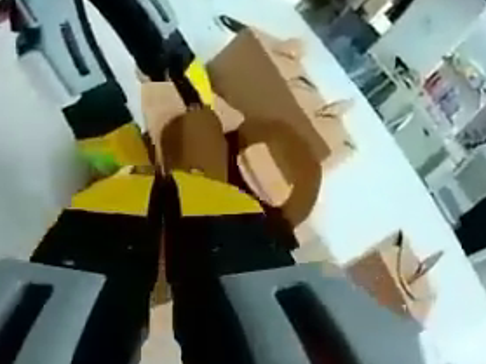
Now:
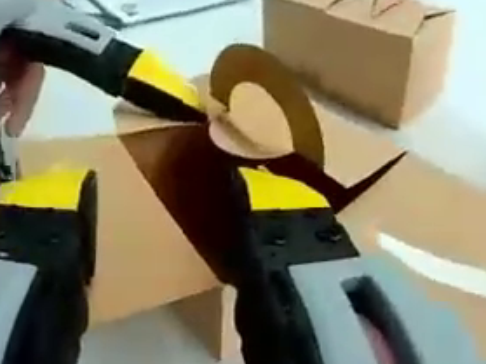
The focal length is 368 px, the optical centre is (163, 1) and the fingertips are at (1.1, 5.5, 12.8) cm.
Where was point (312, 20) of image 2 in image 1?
[270, 79]
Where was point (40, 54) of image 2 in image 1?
[103, 0]
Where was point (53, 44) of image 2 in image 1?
[129, 4]
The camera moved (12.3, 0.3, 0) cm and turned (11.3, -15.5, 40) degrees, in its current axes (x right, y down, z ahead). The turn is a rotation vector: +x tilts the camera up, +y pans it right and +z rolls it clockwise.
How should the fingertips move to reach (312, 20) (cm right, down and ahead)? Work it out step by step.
In image 1: (270, 79)
Lens distortion: small
Corrected for the turn = (270, 79) rotated by (-11.3, 15.5, -40) degrees = (449, 26)
Parallax in x = 449 - 312 = 137 px
Pixels from centre = 449 - 163 = 286 px
Depth = (focal length * move right - pixels from centre * move ahead) / parallax = (368 * 12.3 - 286 * 0) / 137 = (4526.4 - 0) / 137 = 4526.4 / 137 = 33.0 cm
Right of the camera ~ 14.2 cm
Down from the camera ~ 1.8 cm
From the fingertips = (right, down, depth) - fingertips = (14.2, 1.8, 33.0) - (1.1, 5.5, 12.8) = (13.1, -3.7, 20.2) cm
Would the fingertips close on that exact spot? no
